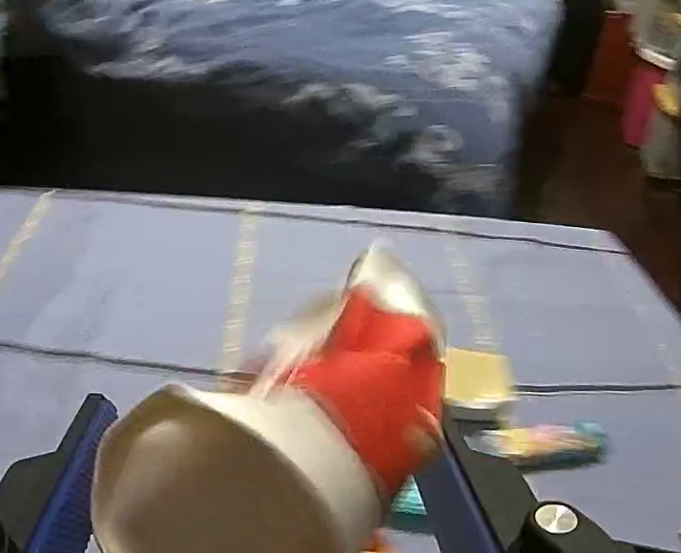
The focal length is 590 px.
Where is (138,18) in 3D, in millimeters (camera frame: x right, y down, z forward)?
(-235, -310, 622)

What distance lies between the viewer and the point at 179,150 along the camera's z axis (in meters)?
0.63

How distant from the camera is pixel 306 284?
1.247ft

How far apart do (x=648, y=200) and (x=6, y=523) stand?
7.158ft

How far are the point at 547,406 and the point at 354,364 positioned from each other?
270mm

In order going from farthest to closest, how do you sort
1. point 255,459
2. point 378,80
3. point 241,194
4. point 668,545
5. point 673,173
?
point 673,173, point 241,194, point 378,80, point 668,545, point 255,459

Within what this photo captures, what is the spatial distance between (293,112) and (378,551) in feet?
1.47

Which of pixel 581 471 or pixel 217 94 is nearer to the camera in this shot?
pixel 581 471

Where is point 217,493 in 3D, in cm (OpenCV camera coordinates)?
(-1.7, 3.1, 7.7)

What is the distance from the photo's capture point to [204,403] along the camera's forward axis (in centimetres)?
8.2

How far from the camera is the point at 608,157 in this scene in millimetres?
2136

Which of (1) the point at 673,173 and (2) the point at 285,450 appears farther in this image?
(1) the point at 673,173

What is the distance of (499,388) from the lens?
0.31 m

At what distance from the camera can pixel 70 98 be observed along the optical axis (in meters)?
0.64

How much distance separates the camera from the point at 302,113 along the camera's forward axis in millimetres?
566

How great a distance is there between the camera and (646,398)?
0.35 metres

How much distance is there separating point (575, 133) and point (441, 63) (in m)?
1.92

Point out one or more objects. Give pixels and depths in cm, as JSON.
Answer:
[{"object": "crushed red-and-white paper cup", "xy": [270, 476], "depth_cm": 7.6}]
